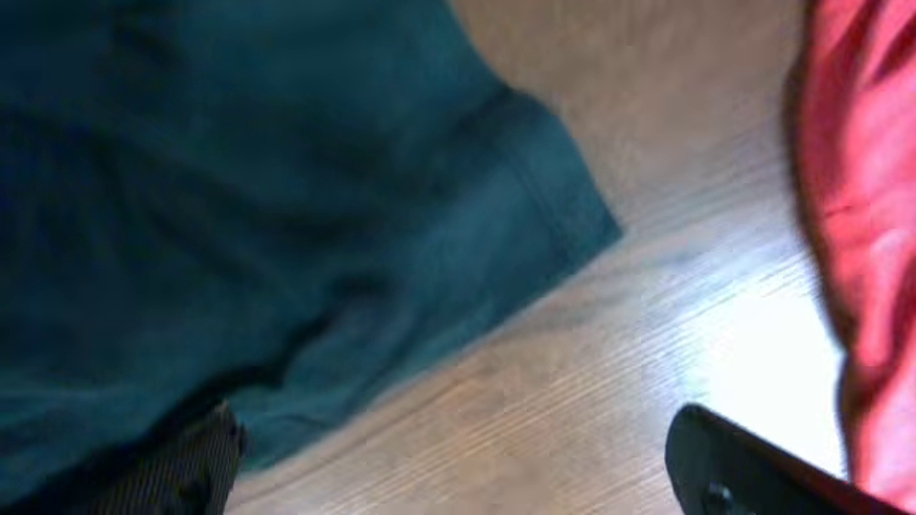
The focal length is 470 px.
Someone directly behind the camera, looking where it looks, wants to face the cloth located at <856, 138>. Should they turn right or left? Answer: right
To hold on to the garment located at <296, 200> for as long as possible while panning, which way should the camera go, left or right? Answer: left
Were the photo reflected across its vertical midline, where would the garment located at <296, 200> end up, left or right? Answer: right
